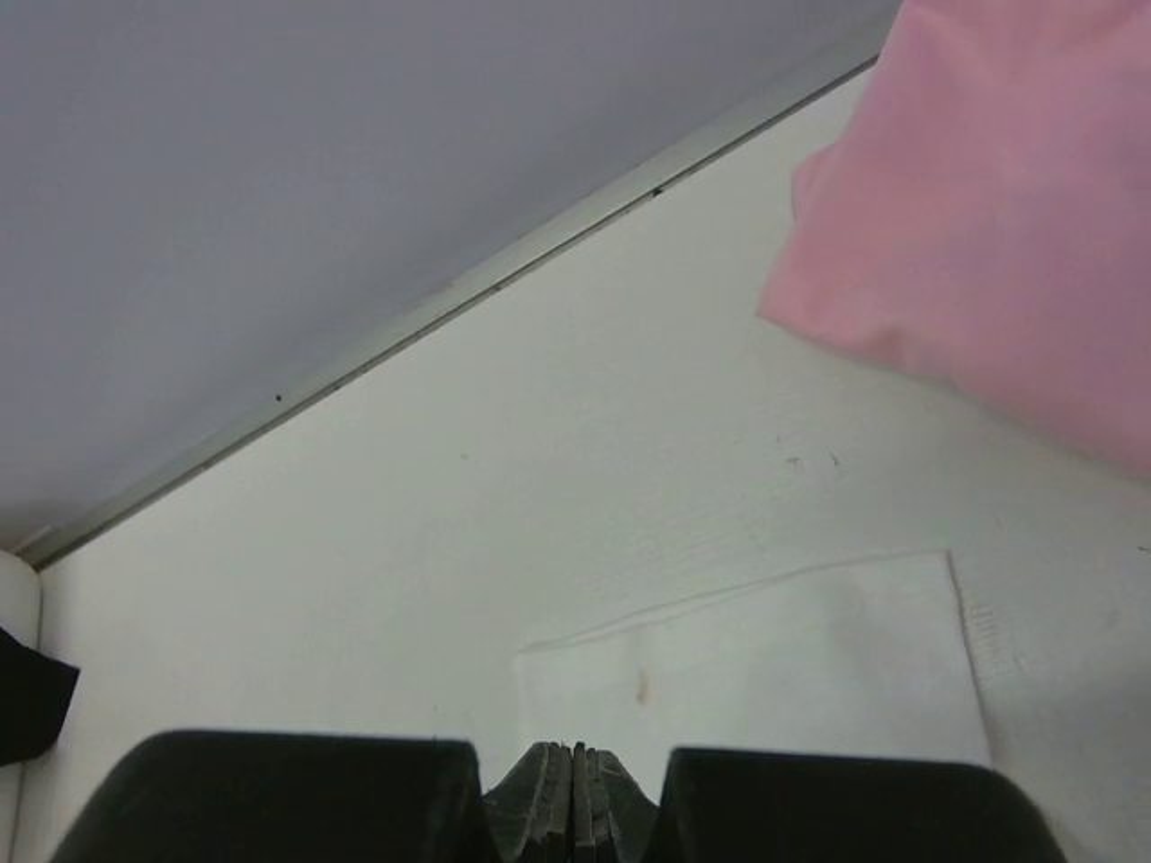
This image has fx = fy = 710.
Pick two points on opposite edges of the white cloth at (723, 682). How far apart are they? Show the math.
Physical size ≈ 18.0 cm
Edges: (521, 703), (968, 657)
Apparent size = sqrt((968 - 521)^2 + (703 - 657)^2) = 449 px
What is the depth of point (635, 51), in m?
0.338
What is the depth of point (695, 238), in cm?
33.4
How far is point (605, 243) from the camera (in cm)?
36.2
